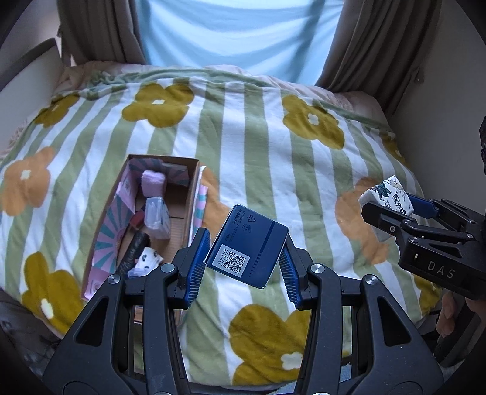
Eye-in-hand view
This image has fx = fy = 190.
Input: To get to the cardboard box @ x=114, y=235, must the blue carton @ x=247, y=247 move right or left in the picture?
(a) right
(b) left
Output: b
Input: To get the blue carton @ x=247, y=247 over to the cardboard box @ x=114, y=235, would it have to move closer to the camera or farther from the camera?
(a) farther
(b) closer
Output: a
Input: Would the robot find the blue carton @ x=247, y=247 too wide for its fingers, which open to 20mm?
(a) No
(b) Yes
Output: b
